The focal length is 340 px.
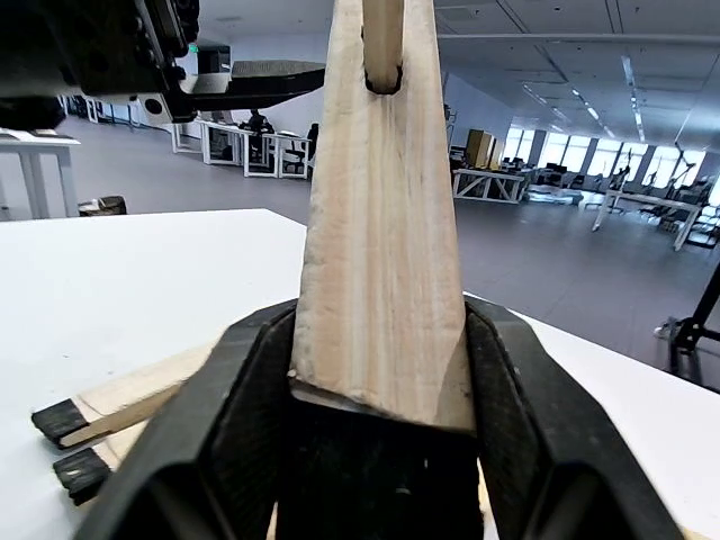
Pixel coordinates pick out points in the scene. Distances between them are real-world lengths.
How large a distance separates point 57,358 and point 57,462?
13.3cm

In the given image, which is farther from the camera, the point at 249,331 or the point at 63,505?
the point at 63,505

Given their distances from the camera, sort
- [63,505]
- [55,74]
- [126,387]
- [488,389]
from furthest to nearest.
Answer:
[126,387], [63,505], [55,74], [488,389]

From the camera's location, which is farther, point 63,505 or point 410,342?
point 63,505

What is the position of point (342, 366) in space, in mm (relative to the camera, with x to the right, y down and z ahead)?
(-6, 17, 73)

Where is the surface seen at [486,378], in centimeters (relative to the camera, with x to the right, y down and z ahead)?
(2.3, 1.8, 6.8)

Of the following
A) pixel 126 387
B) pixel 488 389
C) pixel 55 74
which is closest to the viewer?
pixel 488 389

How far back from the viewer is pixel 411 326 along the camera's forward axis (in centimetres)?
7.8

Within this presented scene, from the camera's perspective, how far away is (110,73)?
0.141 metres

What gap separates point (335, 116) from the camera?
9.9cm

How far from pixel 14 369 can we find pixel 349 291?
14.03 inches

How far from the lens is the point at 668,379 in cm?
39.5

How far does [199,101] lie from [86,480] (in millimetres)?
222

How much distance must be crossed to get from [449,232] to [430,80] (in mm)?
49

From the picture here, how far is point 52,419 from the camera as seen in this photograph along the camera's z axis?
8.87 inches

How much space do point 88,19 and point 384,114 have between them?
0.128m

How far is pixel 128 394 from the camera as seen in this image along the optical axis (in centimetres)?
25.3

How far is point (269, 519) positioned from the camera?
67mm

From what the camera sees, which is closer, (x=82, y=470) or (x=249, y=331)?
(x=249, y=331)

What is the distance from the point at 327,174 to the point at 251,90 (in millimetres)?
119

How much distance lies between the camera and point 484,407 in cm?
6.8

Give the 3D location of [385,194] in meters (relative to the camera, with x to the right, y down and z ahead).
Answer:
(0.004, -0.025, 0.090)

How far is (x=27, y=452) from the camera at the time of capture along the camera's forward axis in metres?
0.214
